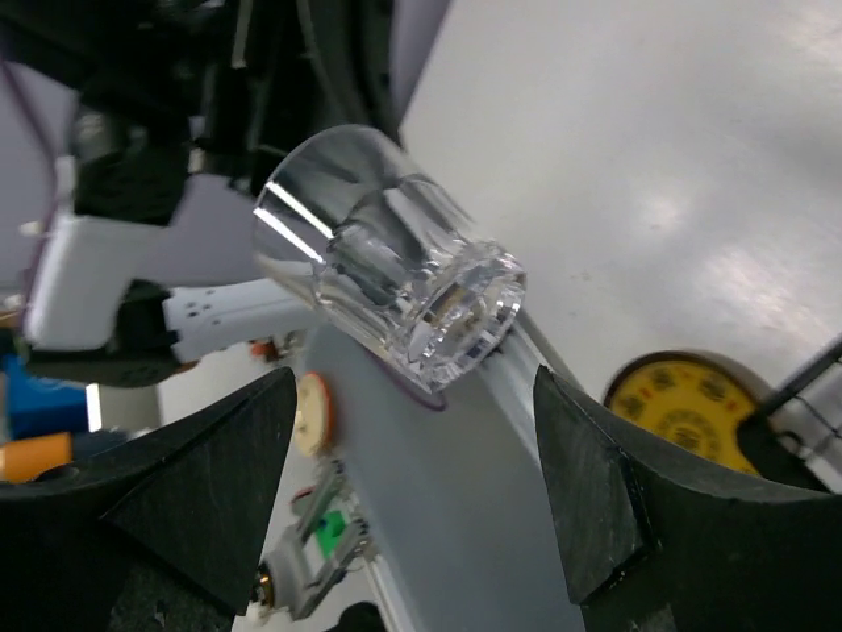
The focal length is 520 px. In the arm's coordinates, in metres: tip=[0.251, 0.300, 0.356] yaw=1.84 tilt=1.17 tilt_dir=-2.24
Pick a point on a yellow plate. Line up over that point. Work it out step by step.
Yellow plate: at (679, 395)
Spot straight below the gripper: (416, 377)
Gap right in the image: about -0.107 m, after correcting for the viewing angle (in raw pixels, the point is right of the landing spot)
Gap up in the image: about -0.062 m
Image right, in the arm's axes = (cos(yaw), sin(yaw)) = (cos(1.84), sin(1.84)) = (-0.266, 0.964)
Image up, in the arm's axes = (-sin(yaw), cos(yaw)) = (-0.964, -0.266)
Move = gap right * image right + gap up * image up = -0.107 * (-0.266, 0.964) + (-0.062) * (-0.964, -0.266) = (0.088, -0.087) m
Target = tip + move = (0.251, 0.300) + (0.088, -0.087) = (0.339, 0.213) m
Distance to move = sqrt(0.088^2 + (-0.087)^2) = 0.124 m
Already lined up (within 0.02 m)? 0.124 >= 0.02, so no
